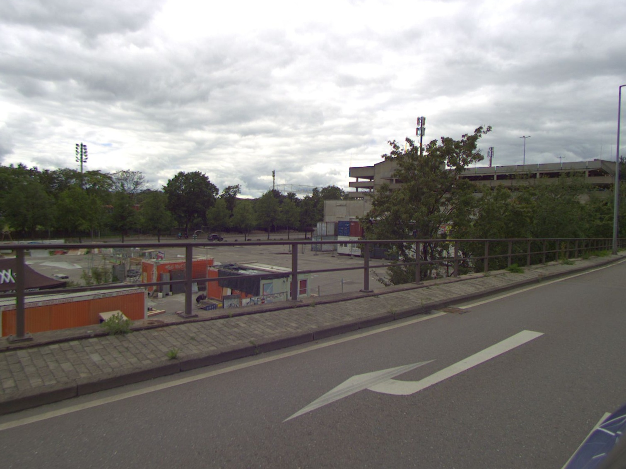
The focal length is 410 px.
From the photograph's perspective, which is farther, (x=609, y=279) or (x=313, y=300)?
(x=313, y=300)

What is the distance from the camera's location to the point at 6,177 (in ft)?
243

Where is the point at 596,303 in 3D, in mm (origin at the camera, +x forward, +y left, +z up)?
(9059, -5845, -1370)

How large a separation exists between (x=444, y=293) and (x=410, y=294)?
0.89m

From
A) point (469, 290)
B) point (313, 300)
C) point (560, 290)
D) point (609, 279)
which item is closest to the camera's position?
point (469, 290)

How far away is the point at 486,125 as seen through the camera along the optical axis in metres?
17.9

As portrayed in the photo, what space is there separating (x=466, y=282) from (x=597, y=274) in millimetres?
7508

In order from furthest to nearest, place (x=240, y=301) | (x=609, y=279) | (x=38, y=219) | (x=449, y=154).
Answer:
1. (x=38, y=219)
2. (x=240, y=301)
3. (x=449, y=154)
4. (x=609, y=279)

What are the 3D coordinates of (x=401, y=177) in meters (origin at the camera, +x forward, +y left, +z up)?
(17.14, -3.59, 2.25)

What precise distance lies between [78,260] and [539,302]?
58.8 m

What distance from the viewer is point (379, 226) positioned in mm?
17937

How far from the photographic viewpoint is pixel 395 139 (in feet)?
60.1

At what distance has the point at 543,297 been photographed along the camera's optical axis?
385 inches

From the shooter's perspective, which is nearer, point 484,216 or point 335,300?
point 484,216

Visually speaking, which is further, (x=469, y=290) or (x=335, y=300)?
(x=335, y=300)

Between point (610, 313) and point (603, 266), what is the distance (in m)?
13.5

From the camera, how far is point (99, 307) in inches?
681

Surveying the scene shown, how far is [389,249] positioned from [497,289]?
25.7 feet

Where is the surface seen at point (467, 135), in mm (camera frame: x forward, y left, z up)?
(18745, -6807, 4226)

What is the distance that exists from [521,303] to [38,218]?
78.5 meters

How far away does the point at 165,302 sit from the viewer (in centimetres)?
3060

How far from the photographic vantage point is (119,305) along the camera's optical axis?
59.0 feet

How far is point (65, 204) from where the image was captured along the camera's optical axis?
220 feet
